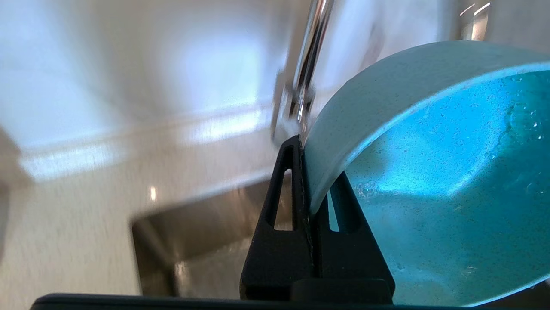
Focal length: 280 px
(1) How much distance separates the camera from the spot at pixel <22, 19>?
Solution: 0.259 metres.
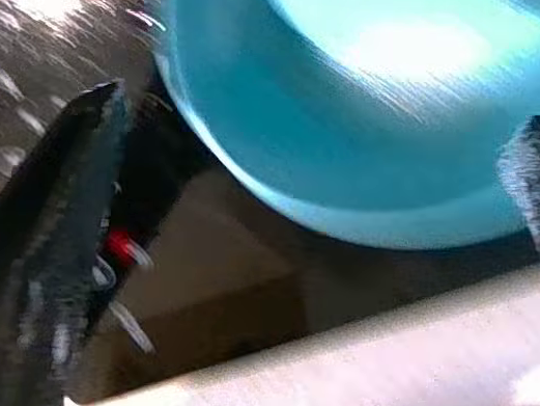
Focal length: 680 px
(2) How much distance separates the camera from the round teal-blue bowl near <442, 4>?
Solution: 0.199 metres.
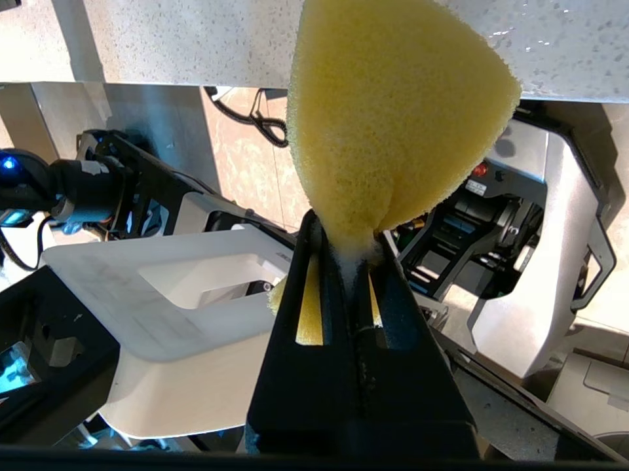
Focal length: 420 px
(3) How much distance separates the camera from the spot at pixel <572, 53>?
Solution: 0.209 metres.
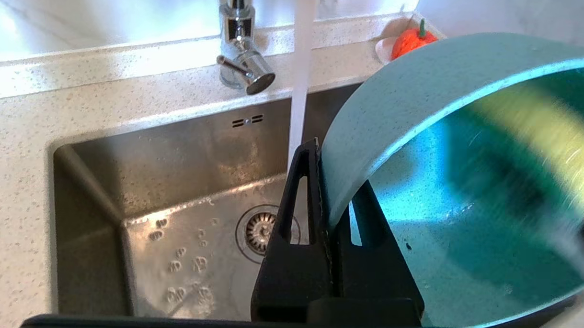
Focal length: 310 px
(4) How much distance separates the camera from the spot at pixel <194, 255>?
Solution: 0.506 metres.
